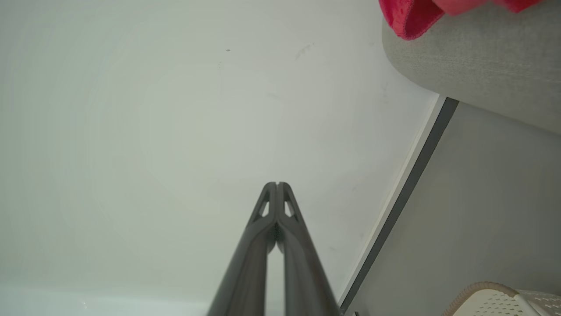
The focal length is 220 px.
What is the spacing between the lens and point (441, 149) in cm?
56.7

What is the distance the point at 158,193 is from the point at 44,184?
319 millimetres

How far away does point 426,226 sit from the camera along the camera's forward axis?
59.1 cm

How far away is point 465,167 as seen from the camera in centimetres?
49.1

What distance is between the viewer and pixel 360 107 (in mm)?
535

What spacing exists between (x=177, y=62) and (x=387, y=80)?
0.488 meters

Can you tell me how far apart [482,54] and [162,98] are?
569 mm

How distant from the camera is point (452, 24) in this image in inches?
7.81

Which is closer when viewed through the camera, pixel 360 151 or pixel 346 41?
pixel 346 41

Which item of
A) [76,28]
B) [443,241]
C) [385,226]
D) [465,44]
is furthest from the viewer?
[385,226]

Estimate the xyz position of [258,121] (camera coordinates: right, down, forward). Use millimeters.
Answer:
(-52, -91, 547)

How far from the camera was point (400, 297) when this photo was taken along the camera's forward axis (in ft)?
2.180

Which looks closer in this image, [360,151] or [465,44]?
[465,44]

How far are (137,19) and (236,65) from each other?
0.218 meters

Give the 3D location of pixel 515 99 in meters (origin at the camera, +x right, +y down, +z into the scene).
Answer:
(0.205, -0.051, 0.174)

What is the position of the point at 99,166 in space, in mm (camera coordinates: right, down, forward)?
(-498, 23, 578)

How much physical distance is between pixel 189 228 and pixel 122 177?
259 mm

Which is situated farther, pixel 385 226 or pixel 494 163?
pixel 385 226

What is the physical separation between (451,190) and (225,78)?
2.026ft

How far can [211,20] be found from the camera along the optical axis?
1.442ft

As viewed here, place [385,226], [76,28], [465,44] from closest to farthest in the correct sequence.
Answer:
[465,44] < [76,28] < [385,226]

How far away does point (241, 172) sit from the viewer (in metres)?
0.619

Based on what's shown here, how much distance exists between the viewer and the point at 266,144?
1.895 ft
